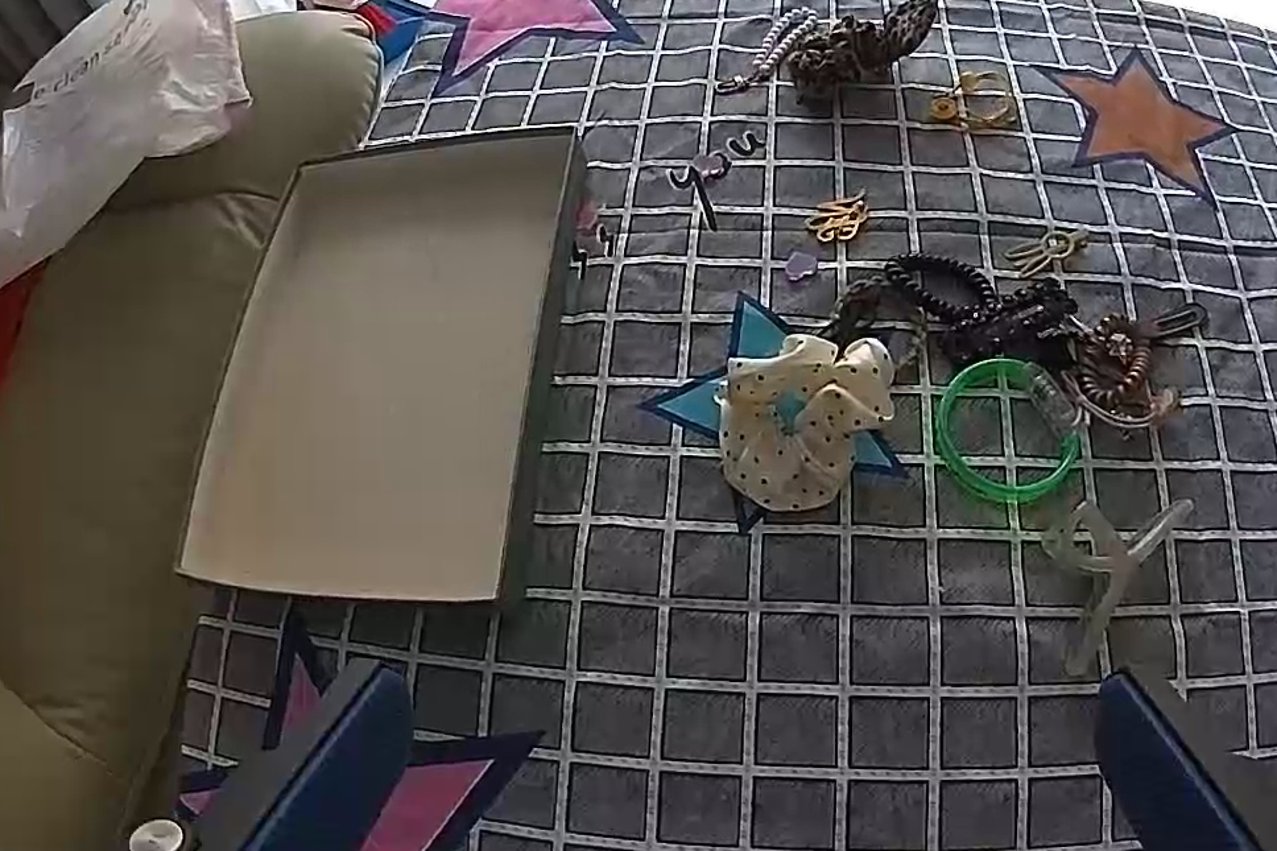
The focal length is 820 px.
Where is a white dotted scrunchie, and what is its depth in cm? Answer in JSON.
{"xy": [804, 418], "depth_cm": 38.8}
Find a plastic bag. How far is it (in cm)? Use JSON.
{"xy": [107, 96], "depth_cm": 60.2}
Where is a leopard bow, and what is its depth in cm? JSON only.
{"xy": [858, 46], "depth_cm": 48.4}
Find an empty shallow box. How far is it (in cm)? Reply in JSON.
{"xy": [397, 375], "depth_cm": 44.4}
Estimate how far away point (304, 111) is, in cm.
65.7
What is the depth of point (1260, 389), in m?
0.418
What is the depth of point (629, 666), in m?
0.376
